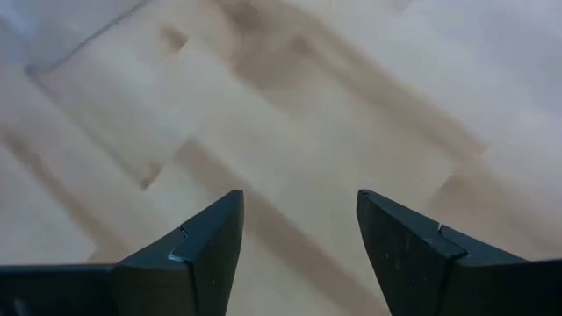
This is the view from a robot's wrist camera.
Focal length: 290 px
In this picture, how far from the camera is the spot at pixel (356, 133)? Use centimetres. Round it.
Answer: 16 cm
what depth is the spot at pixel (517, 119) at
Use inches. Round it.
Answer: 6 in
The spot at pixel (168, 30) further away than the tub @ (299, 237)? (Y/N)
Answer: Y
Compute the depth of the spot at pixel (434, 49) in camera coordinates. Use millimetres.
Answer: 163 mm
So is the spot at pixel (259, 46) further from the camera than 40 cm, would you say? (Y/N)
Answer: N
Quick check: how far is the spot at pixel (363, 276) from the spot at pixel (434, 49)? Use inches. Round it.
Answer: 5 in
